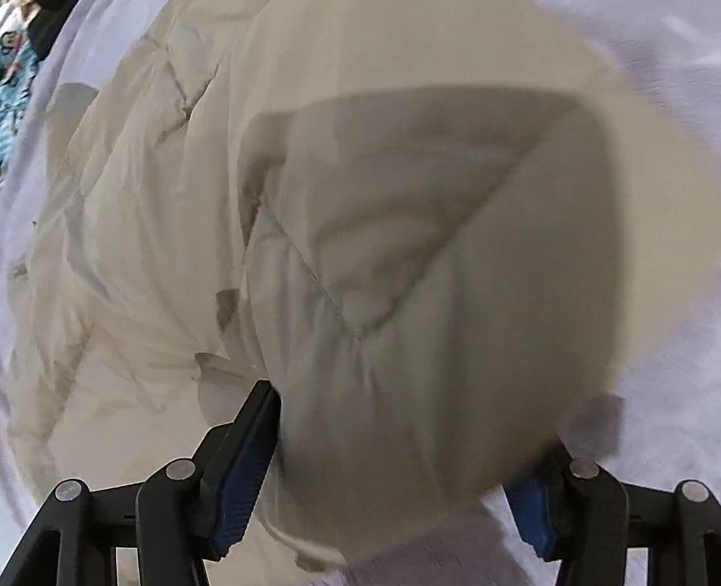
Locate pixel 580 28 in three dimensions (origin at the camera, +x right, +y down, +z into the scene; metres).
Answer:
(0.084, -0.102, 0.116)

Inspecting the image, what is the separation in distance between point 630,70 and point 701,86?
0.03 m

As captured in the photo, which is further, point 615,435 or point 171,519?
point 615,435

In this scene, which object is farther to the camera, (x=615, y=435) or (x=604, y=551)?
(x=615, y=435)

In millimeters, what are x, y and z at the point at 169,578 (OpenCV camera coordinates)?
(-31, 46, 48)

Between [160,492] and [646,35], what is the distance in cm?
20.6

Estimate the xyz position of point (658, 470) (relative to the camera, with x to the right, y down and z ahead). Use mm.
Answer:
(90, 56, 91)

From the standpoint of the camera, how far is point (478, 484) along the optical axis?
0.279 feet

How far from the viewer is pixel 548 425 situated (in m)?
0.08

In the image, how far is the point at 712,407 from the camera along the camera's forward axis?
3.36 inches

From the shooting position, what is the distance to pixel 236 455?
8.5 centimetres

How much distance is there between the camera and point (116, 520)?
6.5 cm

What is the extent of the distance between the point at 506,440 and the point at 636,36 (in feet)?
0.49

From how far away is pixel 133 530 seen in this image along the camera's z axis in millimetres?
65

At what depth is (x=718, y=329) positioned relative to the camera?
0.09m

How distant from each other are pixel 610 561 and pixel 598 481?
0.071 feet

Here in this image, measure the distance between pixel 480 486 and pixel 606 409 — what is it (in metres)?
0.05

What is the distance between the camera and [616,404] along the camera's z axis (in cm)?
10.2

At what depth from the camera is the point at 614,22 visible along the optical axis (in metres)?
0.11

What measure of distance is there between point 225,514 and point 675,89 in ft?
0.60

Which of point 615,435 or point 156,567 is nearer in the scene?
point 156,567
